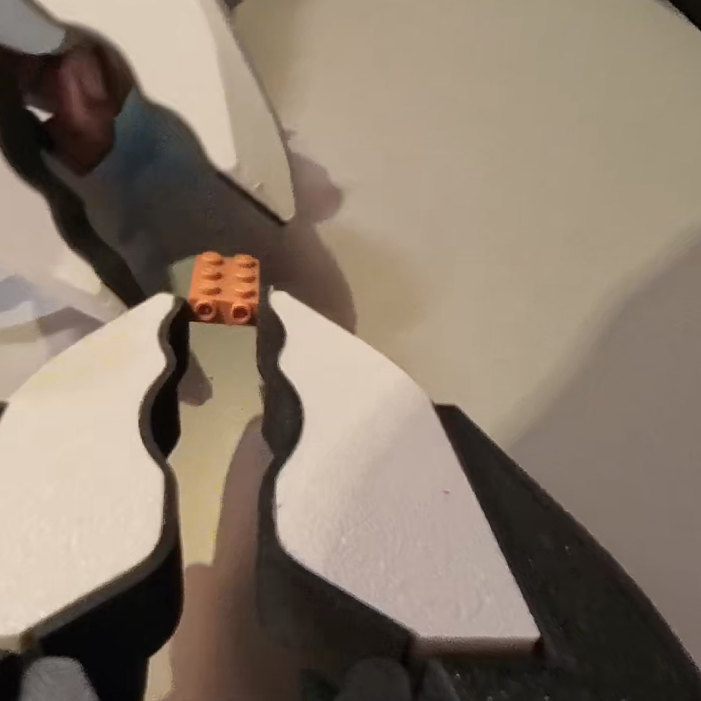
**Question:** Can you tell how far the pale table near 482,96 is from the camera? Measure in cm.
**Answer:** 22.8

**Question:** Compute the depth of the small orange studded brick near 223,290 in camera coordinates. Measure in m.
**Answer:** 0.135

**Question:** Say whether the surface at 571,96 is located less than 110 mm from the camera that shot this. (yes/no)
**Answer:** no

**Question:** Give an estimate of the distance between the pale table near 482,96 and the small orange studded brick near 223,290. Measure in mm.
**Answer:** 139

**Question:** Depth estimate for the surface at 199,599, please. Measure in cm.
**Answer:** 15.6

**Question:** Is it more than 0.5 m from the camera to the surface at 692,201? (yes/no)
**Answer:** no

